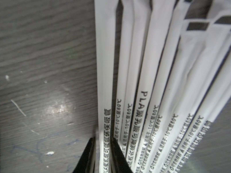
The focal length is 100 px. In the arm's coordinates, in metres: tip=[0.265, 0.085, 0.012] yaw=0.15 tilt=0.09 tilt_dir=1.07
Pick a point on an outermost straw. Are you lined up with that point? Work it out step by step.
Outermost straw: pixel (104, 89)
Going straight down, the gripper lands at: (106, 141)
Error right in the picture ≈ -0.002 m
Error up in the picture ≈ 0.052 m
Picture right, in the arm's axes = (cos(yaw), sin(yaw)) = (cos(0.15), sin(0.15)) = (0.989, 0.149)
Picture up, in the arm's axes = (-sin(yaw), cos(yaw)) = (-0.149, 0.989)
Move = error right × picture right + error up × picture up = -0.002 × (0.989, 0.149) + 0.052 × (-0.149, 0.989) = (-0.010, 0.051) m
New position = tip + move = (0.265, 0.085) + (-0.010, 0.051) = (0.255, 0.136) m
Distance to move = √((-0.010)² + 0.051²) = 0.052 m
Lined up (within 0.02 m)? 0.052 ≥ 0.02, so no
